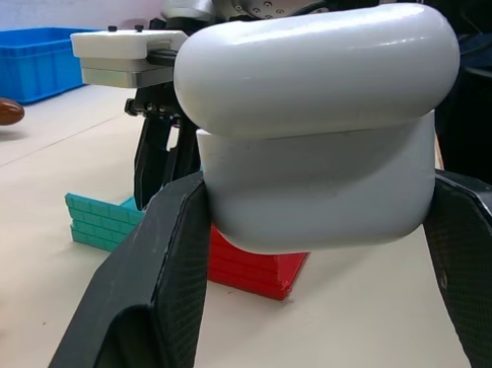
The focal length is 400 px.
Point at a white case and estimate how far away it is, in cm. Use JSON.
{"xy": [319, 124], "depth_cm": 7.6}
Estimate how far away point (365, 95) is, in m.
0.072
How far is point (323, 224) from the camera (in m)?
0.086
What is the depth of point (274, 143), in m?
0.083
